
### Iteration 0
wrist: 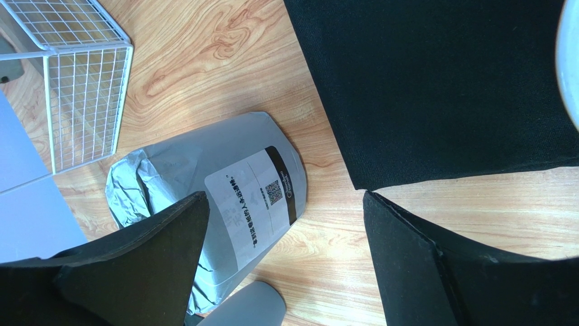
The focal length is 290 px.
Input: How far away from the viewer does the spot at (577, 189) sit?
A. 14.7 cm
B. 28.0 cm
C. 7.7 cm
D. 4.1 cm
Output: A.
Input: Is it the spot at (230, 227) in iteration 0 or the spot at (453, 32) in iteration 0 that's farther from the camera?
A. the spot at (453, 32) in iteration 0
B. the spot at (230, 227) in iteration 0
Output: B.
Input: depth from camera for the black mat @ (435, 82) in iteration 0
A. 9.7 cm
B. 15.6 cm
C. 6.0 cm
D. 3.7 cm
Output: B.

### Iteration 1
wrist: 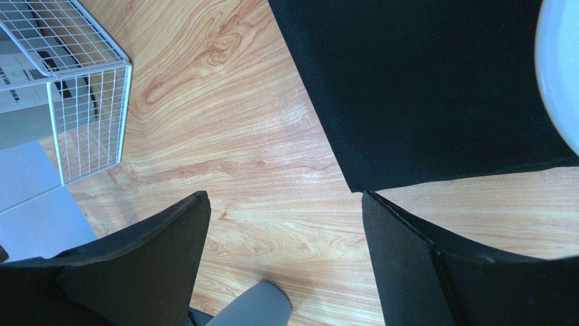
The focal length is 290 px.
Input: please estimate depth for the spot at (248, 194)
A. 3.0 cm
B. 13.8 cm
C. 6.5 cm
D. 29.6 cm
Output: D.
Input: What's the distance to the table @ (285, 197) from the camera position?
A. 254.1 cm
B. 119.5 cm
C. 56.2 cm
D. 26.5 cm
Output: D.
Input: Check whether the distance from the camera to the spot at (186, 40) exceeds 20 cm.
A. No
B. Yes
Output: B.
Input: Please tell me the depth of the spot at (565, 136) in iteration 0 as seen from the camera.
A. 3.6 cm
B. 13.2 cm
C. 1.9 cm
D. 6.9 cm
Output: B.
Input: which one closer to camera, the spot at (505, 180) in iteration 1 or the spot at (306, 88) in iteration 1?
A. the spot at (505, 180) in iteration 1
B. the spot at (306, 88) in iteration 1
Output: A.
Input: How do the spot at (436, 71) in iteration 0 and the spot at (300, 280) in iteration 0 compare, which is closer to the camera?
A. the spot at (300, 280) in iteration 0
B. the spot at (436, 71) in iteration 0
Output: B.
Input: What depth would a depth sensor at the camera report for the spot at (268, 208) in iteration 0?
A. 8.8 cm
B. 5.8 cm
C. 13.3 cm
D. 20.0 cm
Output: D.
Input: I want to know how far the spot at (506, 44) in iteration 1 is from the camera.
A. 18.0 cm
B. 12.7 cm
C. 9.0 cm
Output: B.
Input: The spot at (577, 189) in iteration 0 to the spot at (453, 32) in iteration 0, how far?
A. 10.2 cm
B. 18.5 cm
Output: A.
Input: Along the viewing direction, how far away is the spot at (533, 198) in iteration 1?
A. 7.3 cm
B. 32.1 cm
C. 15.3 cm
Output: C.
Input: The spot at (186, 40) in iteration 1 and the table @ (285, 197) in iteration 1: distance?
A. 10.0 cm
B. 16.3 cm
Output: B.
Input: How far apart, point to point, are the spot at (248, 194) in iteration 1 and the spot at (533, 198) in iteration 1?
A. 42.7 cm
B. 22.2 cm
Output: B.
